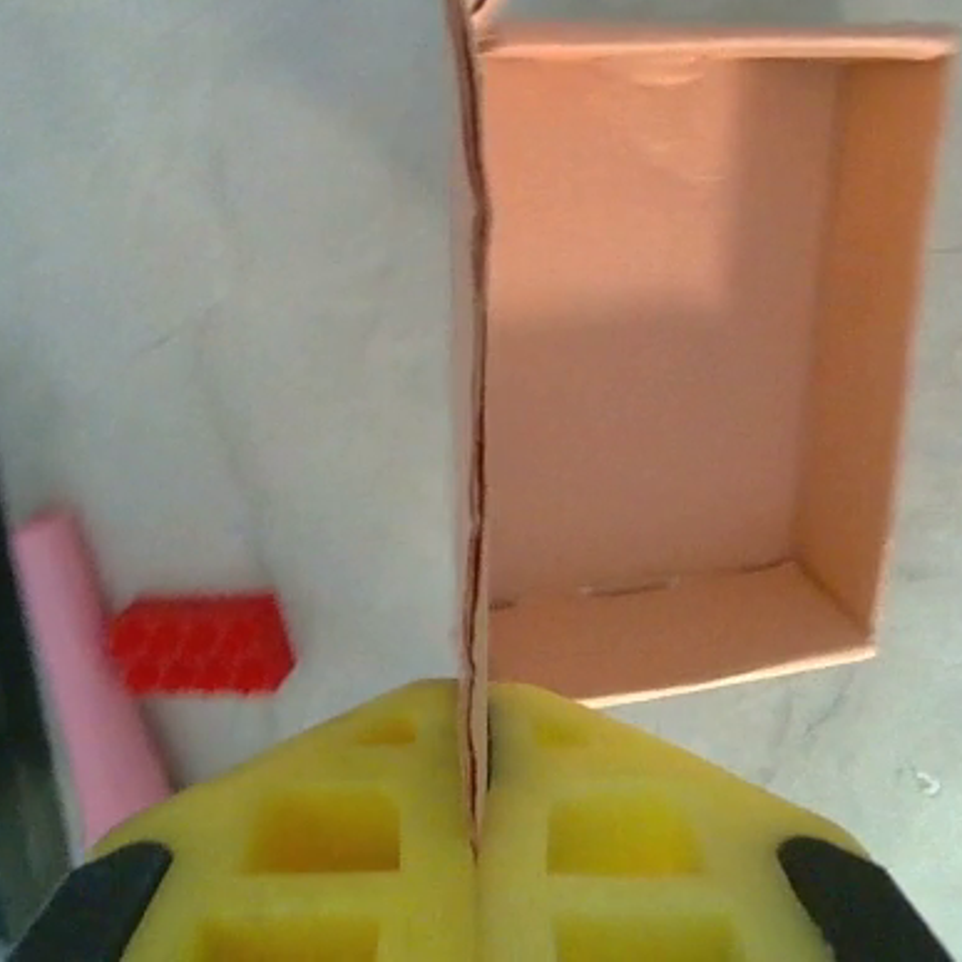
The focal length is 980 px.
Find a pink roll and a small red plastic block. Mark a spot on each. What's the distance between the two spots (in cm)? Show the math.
Pink roll: at (85, 664), depth ≈ 36.5 cm
Small red plastic block: at (200, 642), depth ≈ 34.8 cm
Offset across the image ≈ 4.9 cm
Depth offset = 36.5 − 34.8 = 1.7 cm
Straight-line distance = √(offset across the image² + depth offset²) = √(4.9² + 1.7²) = 5.2 cm
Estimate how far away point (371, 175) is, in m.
0.290
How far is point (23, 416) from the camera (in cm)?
36.5
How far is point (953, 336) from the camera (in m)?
0.254
